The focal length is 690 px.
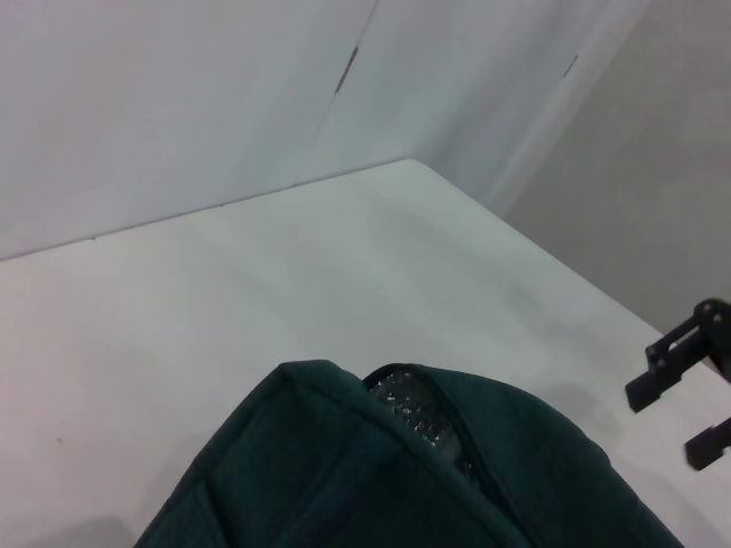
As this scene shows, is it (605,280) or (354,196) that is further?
(605,280)

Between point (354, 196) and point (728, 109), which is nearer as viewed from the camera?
point (354, 196)

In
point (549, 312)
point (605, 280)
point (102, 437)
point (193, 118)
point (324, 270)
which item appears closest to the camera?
point (102, 437)

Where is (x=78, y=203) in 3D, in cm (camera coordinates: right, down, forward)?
(-18.0, -4.7, 45.2)

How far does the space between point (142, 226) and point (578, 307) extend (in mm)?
481

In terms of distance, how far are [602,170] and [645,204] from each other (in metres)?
0.126

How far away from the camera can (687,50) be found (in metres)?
1.488

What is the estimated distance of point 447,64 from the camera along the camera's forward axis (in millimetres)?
788

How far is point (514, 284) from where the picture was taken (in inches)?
29.52

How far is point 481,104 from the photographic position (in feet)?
3.260

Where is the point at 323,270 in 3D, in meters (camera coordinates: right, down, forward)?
(-0.030, -0.006, 0.599)

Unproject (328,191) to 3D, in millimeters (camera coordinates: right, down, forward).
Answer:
(-31, -89, 720)

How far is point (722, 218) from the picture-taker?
1550 millimetres

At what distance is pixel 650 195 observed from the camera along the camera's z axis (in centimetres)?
161.4

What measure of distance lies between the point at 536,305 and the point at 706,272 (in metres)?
1.063

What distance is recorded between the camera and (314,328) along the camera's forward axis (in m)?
0.530

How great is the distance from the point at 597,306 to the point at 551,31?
0.450 meters

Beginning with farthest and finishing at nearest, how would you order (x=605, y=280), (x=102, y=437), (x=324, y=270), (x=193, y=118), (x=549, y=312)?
(x=605, y=280), (x=549, y=312), (x=324, y=270), (x=193, y=118), (x=102, y=437)

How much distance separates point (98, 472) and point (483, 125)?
850mm

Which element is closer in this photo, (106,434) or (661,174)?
(106,434)

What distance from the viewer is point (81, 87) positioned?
1.275 feet

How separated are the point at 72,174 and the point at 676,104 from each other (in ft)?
4.705

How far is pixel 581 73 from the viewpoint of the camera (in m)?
1.385
